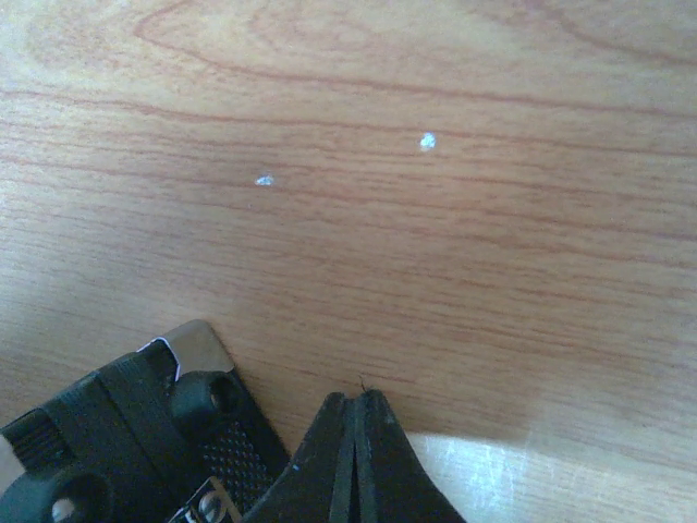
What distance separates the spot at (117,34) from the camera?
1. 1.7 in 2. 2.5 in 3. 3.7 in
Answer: 3
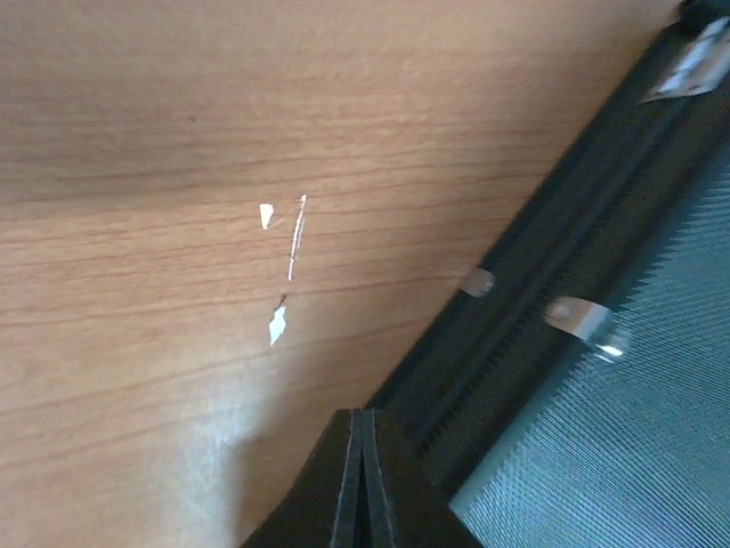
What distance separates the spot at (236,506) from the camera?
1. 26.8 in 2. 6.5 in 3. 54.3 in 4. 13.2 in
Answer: 2
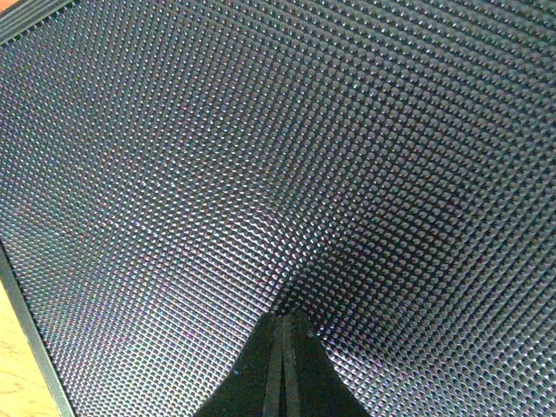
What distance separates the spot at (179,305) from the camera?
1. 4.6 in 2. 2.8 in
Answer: 1
